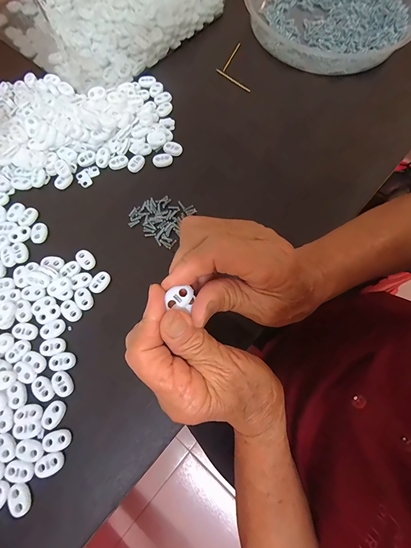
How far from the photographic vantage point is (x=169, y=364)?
0.172m

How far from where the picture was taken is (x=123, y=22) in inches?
14.85

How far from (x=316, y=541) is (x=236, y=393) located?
16.0 centimetres

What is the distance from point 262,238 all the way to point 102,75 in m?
0.348

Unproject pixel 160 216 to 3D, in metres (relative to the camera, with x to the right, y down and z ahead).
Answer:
(-0.048, -0.061, 0.315)

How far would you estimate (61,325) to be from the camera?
275 millimetres

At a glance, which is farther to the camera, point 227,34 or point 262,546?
point 227,34

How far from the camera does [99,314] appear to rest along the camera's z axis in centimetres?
28.4

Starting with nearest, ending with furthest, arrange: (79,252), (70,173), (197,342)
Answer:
(197,342) < (79,252) < (70,173)

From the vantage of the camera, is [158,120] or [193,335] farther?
[158,120]

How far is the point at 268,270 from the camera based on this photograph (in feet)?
0.562

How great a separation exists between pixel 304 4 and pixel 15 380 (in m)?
0.605

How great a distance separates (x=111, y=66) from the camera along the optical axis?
1.229 feet

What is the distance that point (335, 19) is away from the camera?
0.410 metres

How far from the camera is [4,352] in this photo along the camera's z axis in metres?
0.262

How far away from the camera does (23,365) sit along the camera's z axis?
0.853ft

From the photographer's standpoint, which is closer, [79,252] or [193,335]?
[193,335]

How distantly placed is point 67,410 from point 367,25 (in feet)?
1.914

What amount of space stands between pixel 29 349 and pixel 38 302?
0.044 m

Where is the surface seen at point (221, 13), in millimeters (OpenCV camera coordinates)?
(23, -377, 424)

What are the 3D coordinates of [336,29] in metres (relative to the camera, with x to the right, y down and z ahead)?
(0.179, -0.335, 0.402)

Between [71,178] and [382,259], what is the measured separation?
0.326 meters

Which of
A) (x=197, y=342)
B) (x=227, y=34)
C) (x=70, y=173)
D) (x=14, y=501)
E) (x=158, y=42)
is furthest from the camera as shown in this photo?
(x=227, y=34)
